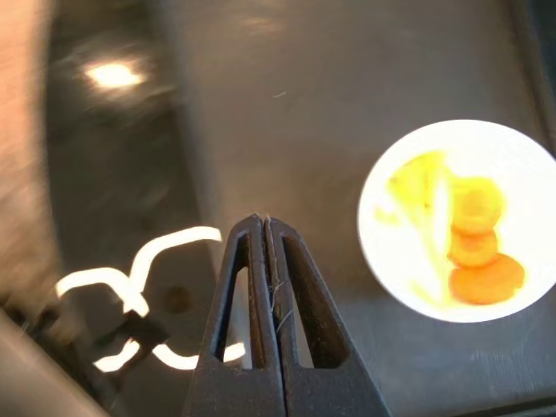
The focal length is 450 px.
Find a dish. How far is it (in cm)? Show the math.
Position in the image: (537, 169)
Endpoints: (450, 120), (484, 321)
Size in the image = sqrt((484 - 450)^2 + (321 - 120)^2) = 204 px
Real size: about 12.1 cm
Depth = focal length * real size / size in the image = 450 * 12.1 / 204 = 26.7 cm
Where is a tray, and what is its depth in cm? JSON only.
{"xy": [338, 57], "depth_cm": 31.8}
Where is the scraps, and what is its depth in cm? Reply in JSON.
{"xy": [474, 258], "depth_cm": 28.7}
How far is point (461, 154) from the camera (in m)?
0.282
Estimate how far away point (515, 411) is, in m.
0.294
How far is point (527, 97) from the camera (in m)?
0.305
